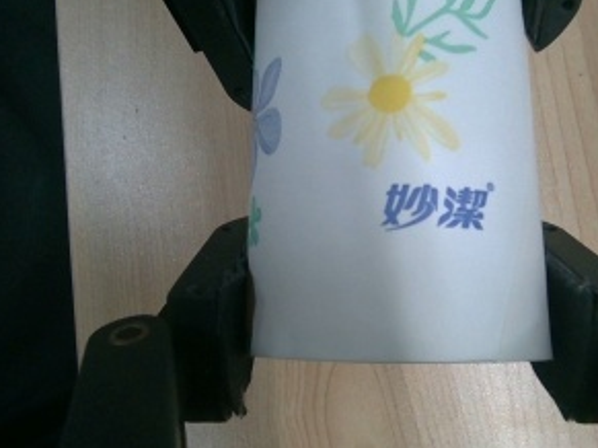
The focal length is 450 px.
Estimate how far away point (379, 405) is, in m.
0.160
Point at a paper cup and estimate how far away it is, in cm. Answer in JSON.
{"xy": [397, 257], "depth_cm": 6.1}
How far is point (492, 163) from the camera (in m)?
0.065
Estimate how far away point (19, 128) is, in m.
0.219
